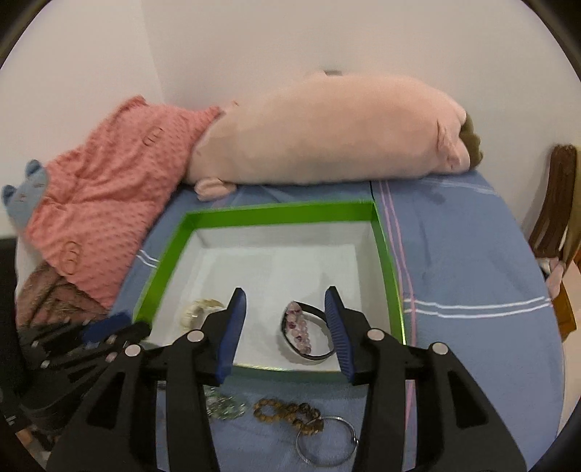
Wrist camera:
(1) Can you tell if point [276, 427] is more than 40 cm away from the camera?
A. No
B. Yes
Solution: A
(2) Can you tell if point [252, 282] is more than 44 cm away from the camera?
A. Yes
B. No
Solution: B
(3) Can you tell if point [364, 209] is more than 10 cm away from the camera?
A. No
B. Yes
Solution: B
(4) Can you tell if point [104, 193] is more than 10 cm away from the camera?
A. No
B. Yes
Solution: B
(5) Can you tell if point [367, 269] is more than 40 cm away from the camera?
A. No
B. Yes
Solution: A
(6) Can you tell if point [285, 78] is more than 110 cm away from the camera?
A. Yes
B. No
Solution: B
